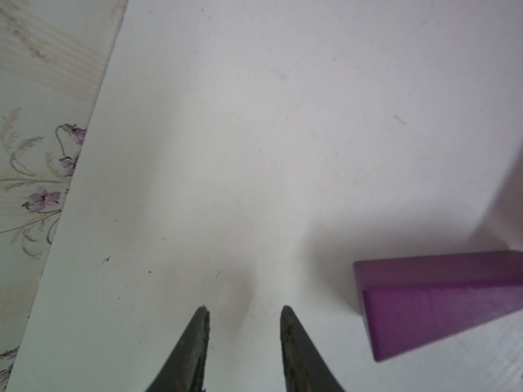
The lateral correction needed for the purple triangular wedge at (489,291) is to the right.
